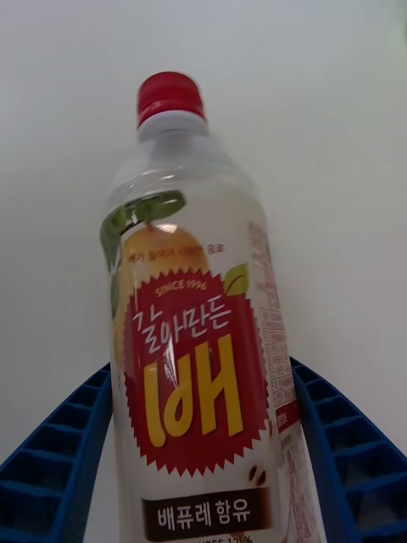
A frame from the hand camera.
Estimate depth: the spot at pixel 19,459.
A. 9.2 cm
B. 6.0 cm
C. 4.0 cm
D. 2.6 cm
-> A.
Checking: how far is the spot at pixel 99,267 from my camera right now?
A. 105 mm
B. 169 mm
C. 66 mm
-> B.
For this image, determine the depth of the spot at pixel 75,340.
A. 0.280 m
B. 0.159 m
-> B.
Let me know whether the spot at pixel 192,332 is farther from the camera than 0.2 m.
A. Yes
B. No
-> B.
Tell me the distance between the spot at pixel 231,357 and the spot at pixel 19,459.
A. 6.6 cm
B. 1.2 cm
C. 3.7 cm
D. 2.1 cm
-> A.
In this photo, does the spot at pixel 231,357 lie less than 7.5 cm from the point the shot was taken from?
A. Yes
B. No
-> B.
